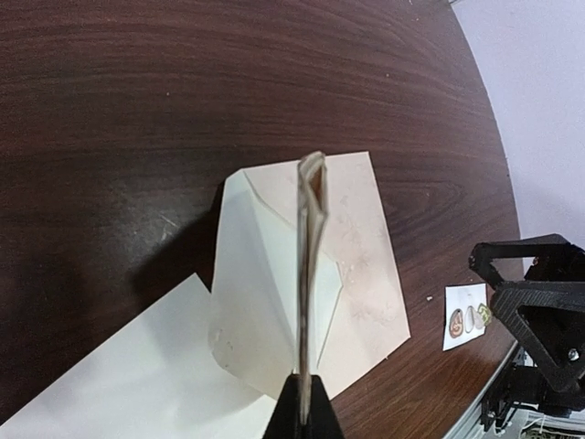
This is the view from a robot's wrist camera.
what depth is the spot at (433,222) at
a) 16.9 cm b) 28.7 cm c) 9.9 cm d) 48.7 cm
b) 28.7 cm

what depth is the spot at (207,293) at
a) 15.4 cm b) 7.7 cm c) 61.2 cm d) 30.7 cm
a) 15.4 cm

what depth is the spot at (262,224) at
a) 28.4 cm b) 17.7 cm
b) 17.7 cm

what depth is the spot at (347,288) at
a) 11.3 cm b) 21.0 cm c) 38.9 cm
b) 21.0 cm

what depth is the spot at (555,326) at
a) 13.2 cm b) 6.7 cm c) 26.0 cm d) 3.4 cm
a) 13.2 cm

